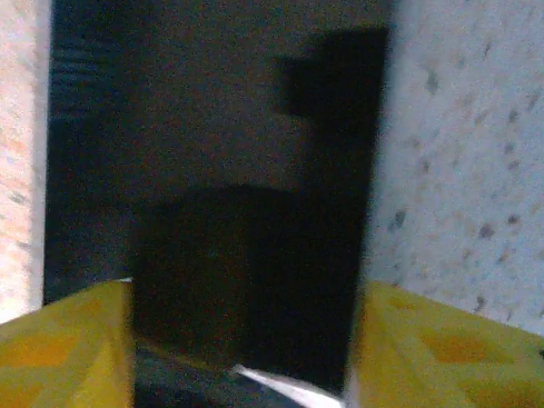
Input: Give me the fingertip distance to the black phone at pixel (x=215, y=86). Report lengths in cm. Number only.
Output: 4.9
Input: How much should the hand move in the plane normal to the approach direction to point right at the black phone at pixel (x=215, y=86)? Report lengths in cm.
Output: left: 0.7; up: 4.1
